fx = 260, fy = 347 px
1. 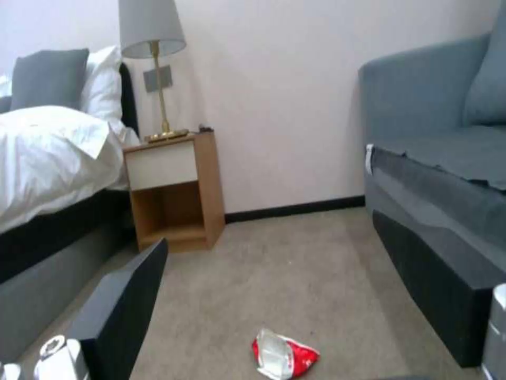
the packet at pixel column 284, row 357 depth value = 59.6 cm
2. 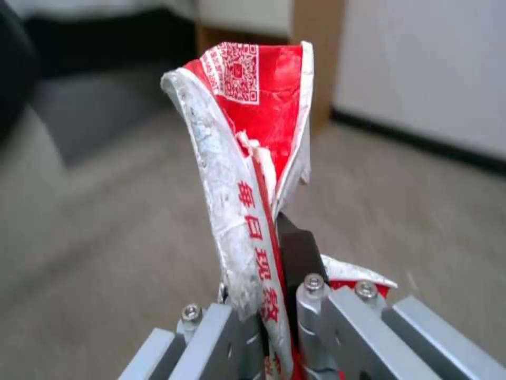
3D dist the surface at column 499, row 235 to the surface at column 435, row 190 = 12.9 cm
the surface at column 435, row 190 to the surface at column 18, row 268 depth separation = 16.9 cm
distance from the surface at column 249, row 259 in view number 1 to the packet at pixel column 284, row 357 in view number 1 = 52.5 cm
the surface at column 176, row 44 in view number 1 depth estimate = 129.5 cm
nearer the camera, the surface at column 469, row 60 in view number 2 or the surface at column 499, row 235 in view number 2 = the surface at column 499, row 235 in view number 2
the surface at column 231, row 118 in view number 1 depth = 147.0 cm
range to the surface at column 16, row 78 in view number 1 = 127.7 cm
